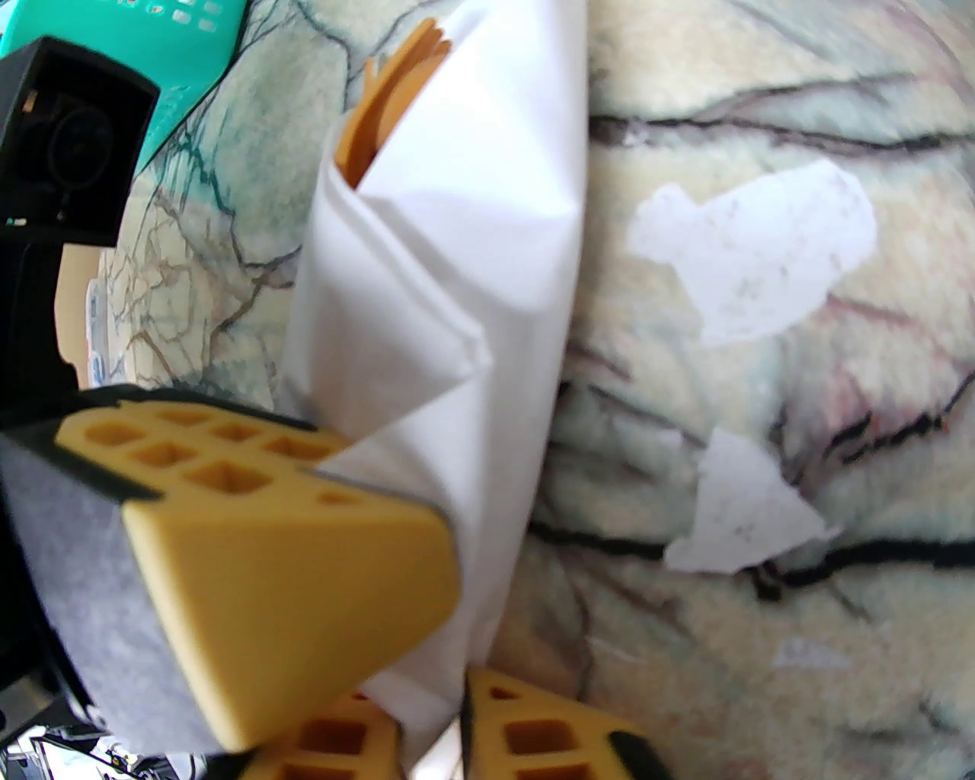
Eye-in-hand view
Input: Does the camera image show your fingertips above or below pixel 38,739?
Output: Above.
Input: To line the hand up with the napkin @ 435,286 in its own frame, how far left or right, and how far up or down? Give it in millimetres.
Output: Left 3 mm and up 67 mm.
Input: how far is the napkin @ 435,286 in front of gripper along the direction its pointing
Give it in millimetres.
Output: 9 mm.
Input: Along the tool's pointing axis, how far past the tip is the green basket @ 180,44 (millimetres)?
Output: 135 mm.
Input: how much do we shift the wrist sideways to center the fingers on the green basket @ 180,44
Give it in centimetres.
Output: Left 10.5 cm.
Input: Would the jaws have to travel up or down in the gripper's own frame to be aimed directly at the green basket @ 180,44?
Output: Up.
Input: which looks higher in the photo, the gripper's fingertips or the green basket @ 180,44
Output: The green basket @ 180,44.
